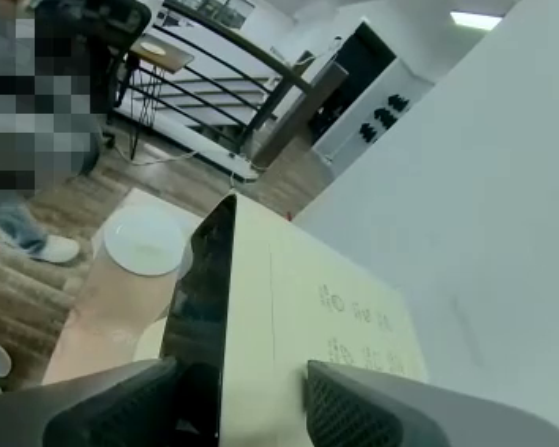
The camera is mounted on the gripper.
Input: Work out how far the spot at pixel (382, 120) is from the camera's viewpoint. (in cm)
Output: 409.0 cm
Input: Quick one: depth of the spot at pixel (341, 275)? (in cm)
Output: 17.7 cm
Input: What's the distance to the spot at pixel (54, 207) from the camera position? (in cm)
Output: 94.6 cm
